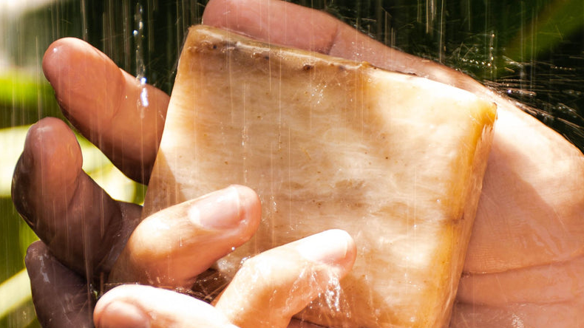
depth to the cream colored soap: 0.268 m
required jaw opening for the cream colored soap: 0.083 m
